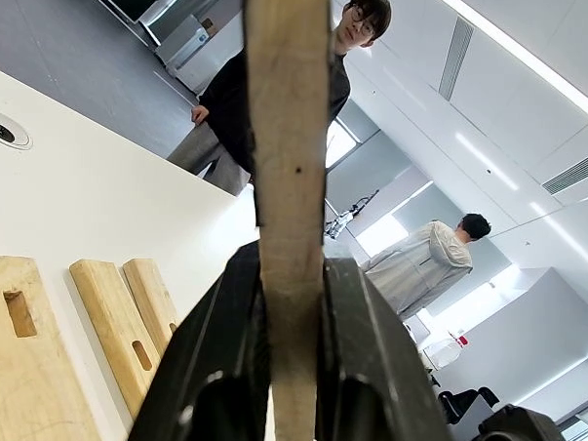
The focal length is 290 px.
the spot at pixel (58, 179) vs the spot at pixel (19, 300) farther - The spot at pixel (58, 179).
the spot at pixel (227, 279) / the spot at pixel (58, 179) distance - 41 cm.
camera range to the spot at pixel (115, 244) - 38 cm.
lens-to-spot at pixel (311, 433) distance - 9 cm.
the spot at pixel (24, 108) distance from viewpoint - 40 cm.
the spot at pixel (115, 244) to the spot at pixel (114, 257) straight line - 2 cm.
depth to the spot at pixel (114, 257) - 36 cm.
